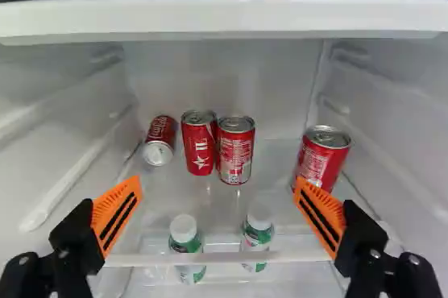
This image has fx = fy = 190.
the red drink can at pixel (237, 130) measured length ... 4.2 inches
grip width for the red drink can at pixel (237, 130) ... 1.9 inches
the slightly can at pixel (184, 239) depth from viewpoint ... 11.0 inches
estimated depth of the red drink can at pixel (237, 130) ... 10.4 inches
